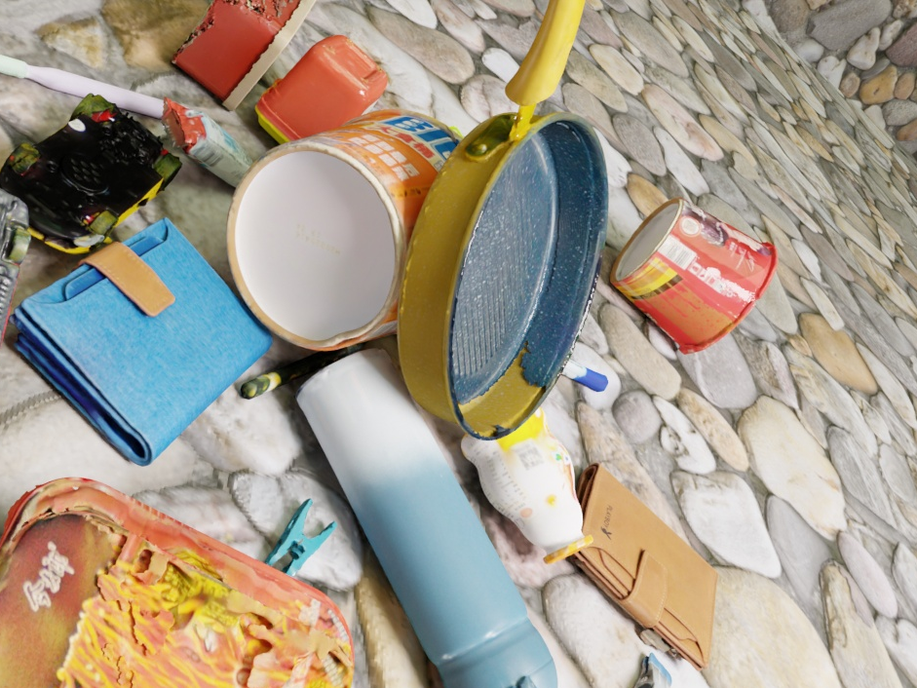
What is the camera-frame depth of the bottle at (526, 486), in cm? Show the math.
Edges: (508, 433), (571, 555)
Real span parallel to the image plane ≈ 9.3 cm
Apparent span = √((571 - 508)² + (555 - 433)²) = 137 px
Focal length ≈ 890 px
Distance from the camera = focal length × real span / apparent span = 890 × 9.3 / 137 = 60.4 cm
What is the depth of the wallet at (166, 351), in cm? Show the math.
Edges: (73, 270), (206, 408)
Real span parallel to the image plane ≈ 10.7 cm
Apparent span = √((206 - 73)² + (408 - 270)²) = 192 px
Distance from the camera = focal length × real span / apparent span = 890 × 10.7 / 192 = 49.6 cm
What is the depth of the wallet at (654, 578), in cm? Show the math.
Edges: (591, 464), (704, 668)
Real span parallel to the image plane ≈ 17.2 cm
Apparent span = √((704 - 591)² + (668 - 464)²) = 233 px
Distance from the camera = focal length × real span / apparent span = 890 × 17.2 / 233 = 65.7 cm
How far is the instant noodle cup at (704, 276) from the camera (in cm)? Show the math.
Edges: (643, 219), (745, 317)
Real span parallel to the image plane ≈ 14.4 cm
Apparent span = √((745 - 643)² + (317 - 219)²) = 141 px
Distance from the camera = focal length × real span / apparent span = 890 × 14.4 / 141 = 90.9 cm
